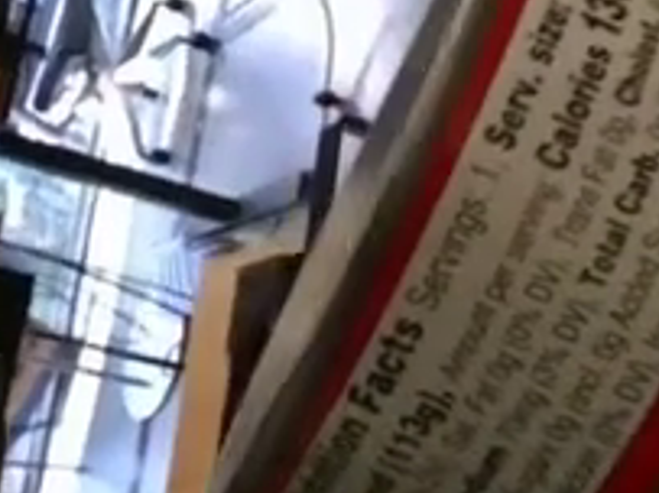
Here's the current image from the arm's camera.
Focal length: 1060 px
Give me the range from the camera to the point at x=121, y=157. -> about 309.8 centimetres
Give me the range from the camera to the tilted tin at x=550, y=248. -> about 8.1 centimetres
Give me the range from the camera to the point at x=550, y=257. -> about 8.1 centimetres
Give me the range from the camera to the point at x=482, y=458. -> about 8.5 centimetres
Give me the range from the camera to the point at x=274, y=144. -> about 265.2 centimetres
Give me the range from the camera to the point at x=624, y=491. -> about 8.6 centimetres
